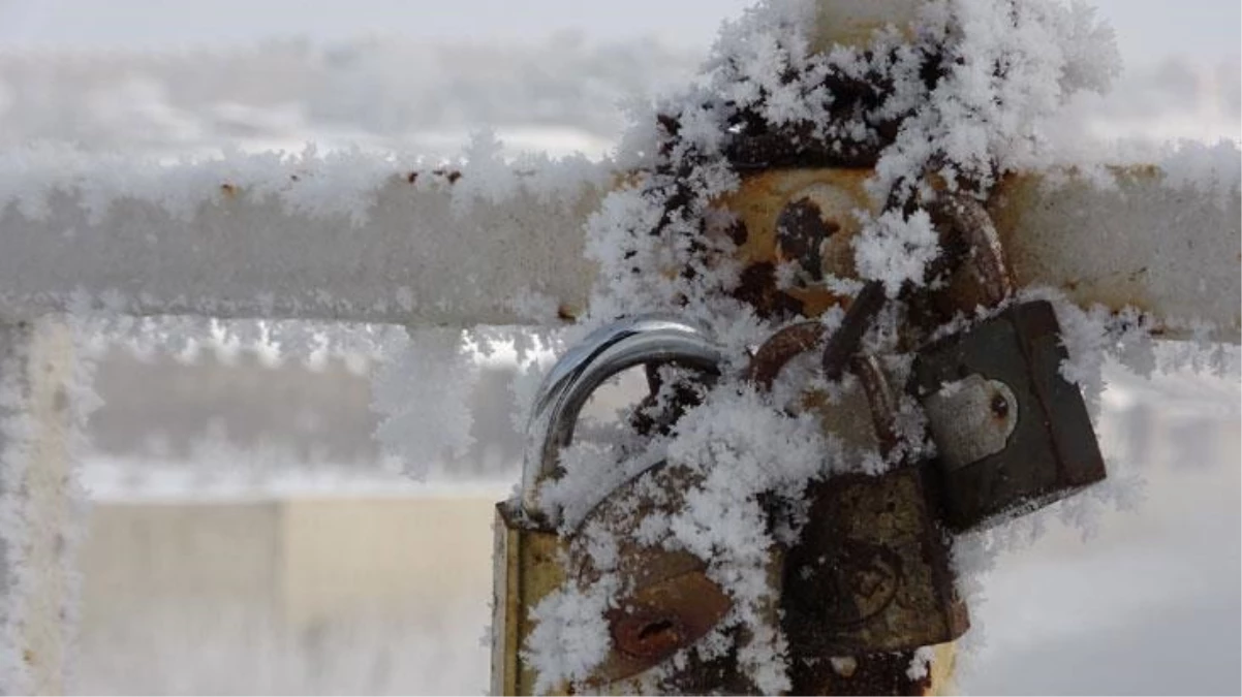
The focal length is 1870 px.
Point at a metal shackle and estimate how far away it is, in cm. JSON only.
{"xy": [594, 375], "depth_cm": 44.4}
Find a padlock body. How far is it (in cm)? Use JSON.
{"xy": [1006, 418], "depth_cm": 41.9}
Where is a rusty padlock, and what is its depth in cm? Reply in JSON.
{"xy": [863, 546], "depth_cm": 42.6}
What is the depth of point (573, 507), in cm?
44.6
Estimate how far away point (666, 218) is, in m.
0.457
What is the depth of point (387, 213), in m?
0.482
